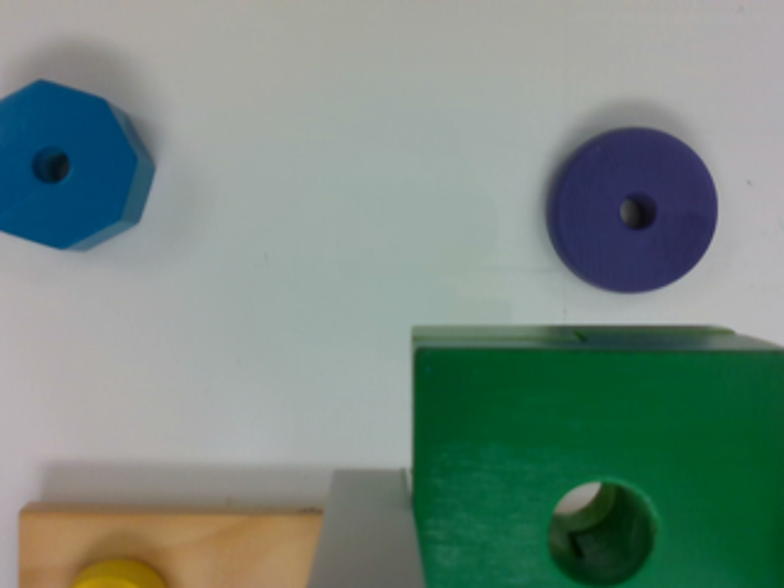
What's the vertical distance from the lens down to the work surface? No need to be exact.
The camera is 364 millimeters above the work surface.

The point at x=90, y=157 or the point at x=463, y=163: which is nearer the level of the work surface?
The one that's lower is the point at x=463, y=163.

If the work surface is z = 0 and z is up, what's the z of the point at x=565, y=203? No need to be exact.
The point at x=565, y=203 is 17 millimeters above the work surface.

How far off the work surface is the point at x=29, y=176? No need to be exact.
Measured up from the work surface, the point at x=29, y=176 is at 26 millimeters.

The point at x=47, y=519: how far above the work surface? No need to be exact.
The point at x=47, y=519 is 19 millimeters above the work surface.

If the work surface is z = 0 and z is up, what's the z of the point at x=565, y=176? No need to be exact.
The point at x=565, y=176 is 16 millimeters above the work surface.

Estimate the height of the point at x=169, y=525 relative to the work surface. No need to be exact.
Measured up from the work surface, the point at x=169, y=525 is at 21 millimeters.

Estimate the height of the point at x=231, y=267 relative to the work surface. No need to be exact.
Measured up from the work surface, the point at x=231, y=267 is at 0 millimeters.

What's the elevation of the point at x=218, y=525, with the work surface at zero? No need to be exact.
Relative to the work surface, the height of the point at x=218, y=525 is 21 millimeters.

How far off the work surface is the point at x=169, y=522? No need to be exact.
The point at x=169, y=522 is 21 millimeters above the work surface.

